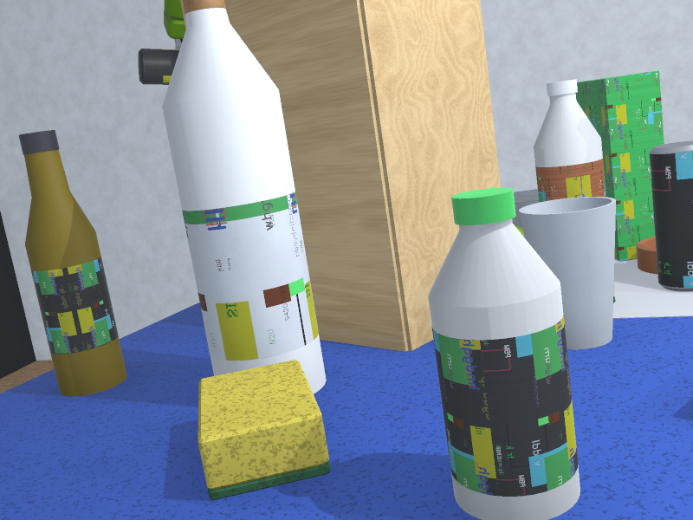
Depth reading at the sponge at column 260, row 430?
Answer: 0.43 m
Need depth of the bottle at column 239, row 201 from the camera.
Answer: 0.53 m
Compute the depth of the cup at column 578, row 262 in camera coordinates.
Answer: 0.57 m
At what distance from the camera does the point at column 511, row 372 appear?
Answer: 0.35 m
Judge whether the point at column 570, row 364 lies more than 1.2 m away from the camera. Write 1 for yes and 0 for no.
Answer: 0
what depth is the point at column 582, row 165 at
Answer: 0.75 m
